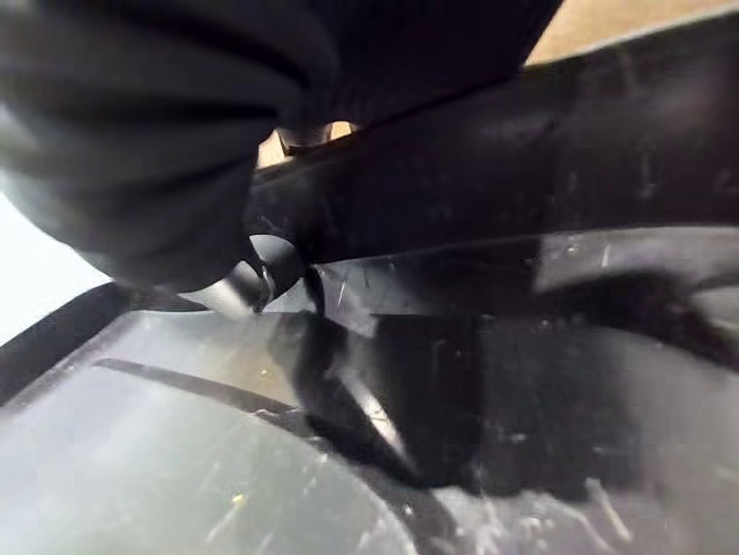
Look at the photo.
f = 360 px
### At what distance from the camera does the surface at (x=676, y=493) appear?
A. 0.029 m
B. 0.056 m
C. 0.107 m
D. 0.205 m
C. 0.107 m

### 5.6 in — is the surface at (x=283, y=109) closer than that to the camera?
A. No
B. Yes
B. Yes

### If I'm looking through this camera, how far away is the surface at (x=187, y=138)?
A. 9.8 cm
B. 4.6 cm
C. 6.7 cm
C. 6.7 cm

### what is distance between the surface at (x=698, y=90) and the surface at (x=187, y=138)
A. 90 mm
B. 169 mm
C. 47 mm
B. 169 mm

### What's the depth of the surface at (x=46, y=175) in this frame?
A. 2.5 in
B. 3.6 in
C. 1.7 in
A. 2.5 in

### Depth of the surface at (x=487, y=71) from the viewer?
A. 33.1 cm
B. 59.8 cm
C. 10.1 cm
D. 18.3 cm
C. 10.1 cm

